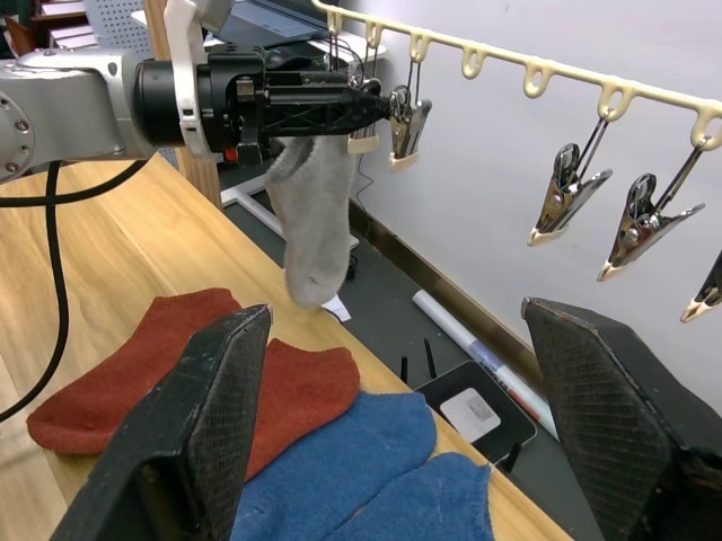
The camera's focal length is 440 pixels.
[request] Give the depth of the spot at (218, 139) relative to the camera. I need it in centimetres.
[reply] 24.7 centimetres
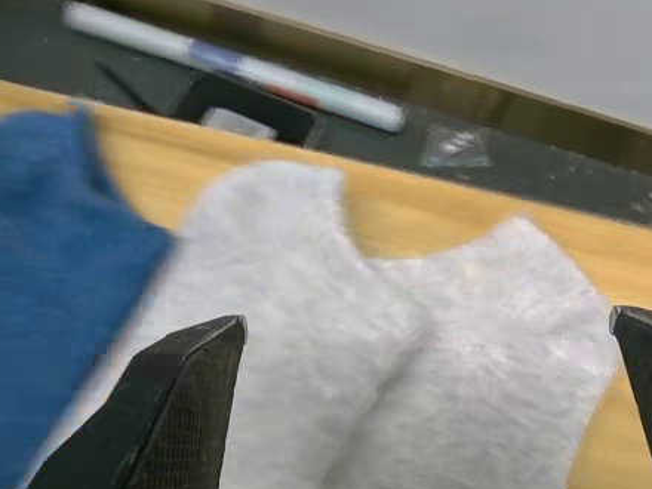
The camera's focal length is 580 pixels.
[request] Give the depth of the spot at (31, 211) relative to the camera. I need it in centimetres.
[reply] 18.5 centimetres
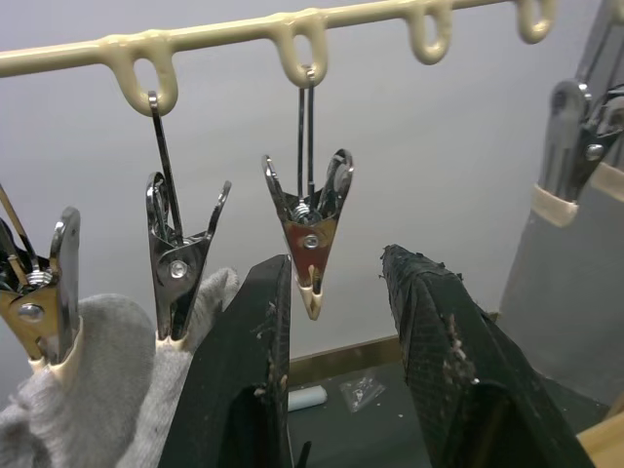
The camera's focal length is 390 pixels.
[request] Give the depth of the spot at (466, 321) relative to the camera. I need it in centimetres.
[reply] 6.9 centimetres
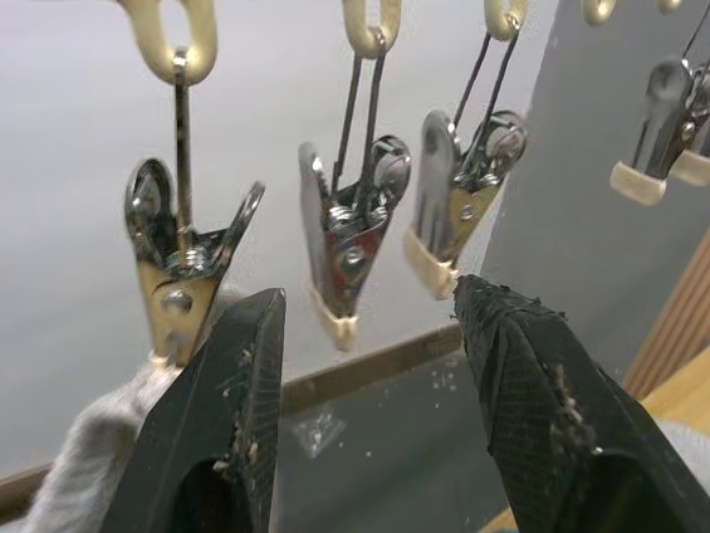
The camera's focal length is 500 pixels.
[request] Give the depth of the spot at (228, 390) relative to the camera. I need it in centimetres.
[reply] 6.7 centimetres
